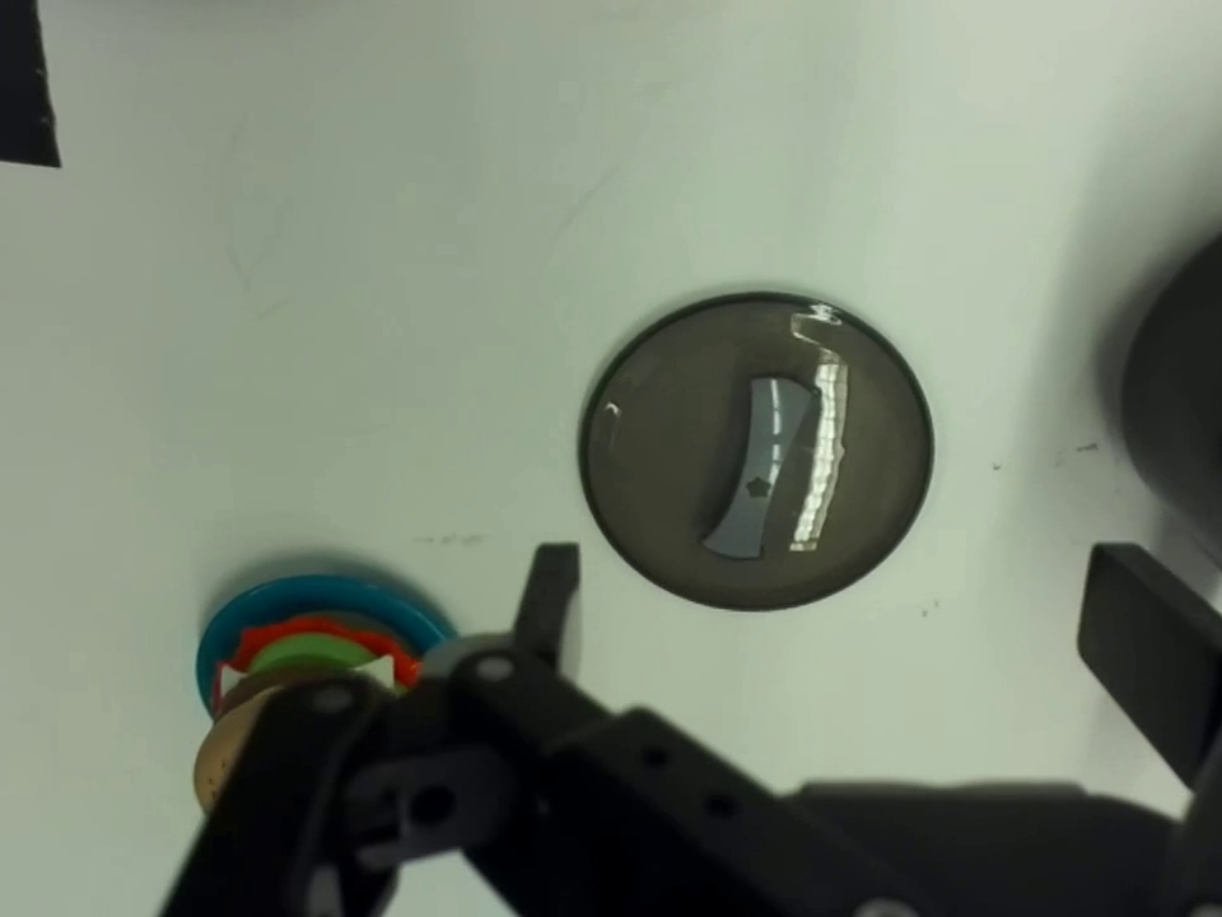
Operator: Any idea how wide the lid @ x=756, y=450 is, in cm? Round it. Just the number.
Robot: 11
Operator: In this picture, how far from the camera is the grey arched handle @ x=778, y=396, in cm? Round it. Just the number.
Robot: 30
